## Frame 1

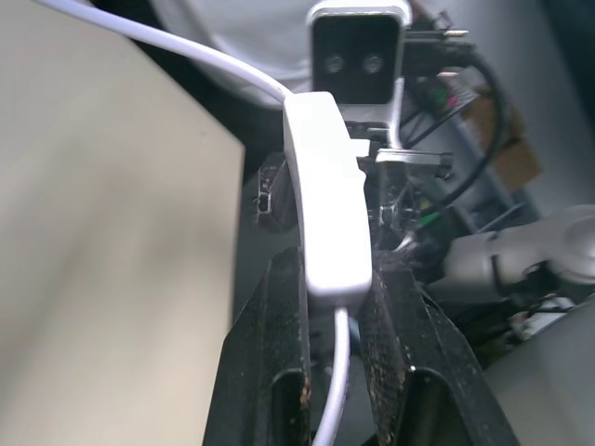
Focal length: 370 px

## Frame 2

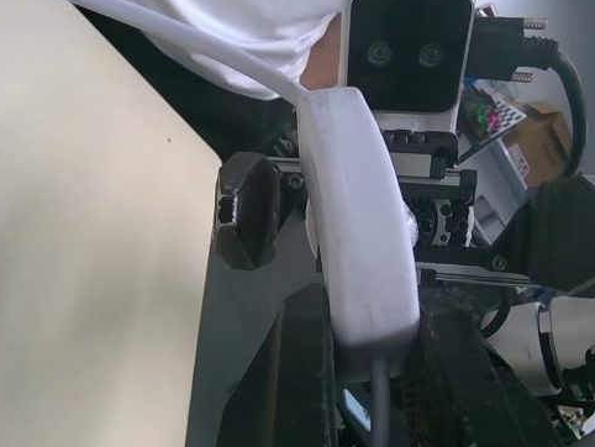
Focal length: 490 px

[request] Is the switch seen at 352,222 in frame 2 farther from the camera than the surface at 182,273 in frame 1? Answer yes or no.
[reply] No
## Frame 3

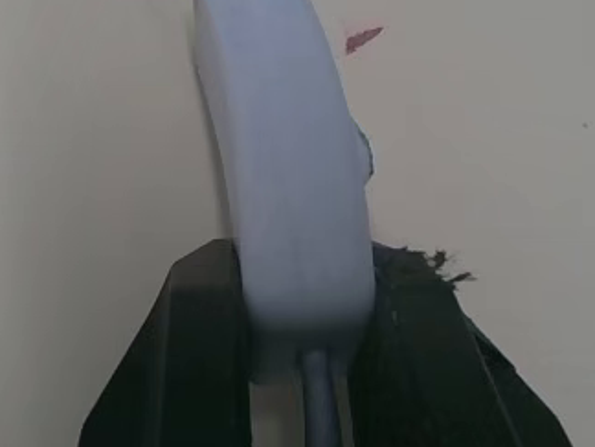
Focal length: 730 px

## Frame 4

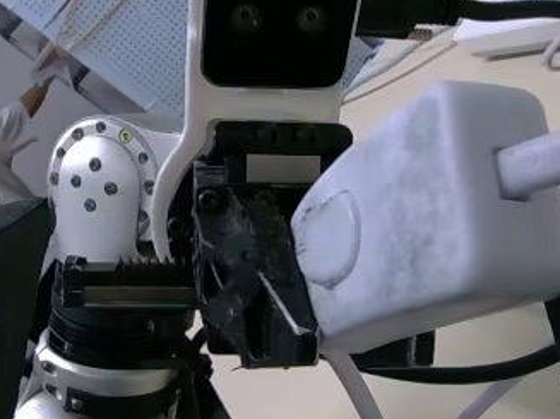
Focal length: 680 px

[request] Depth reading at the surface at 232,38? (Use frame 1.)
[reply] 51.4 cm
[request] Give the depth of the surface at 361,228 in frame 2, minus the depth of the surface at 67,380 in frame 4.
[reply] -18.4 cm
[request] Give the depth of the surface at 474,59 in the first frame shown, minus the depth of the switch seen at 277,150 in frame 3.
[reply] 9.5 cm
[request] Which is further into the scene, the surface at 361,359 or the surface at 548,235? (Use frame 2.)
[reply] The surface at 548,235
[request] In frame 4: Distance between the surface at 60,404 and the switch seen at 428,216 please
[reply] 23.1 cm
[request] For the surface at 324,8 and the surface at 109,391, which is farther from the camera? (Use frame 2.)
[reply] The surface at 324,8
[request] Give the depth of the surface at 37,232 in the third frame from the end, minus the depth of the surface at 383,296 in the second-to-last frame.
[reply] 21.0 cm
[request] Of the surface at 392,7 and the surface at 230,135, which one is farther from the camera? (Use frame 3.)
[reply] The surface at 392,7
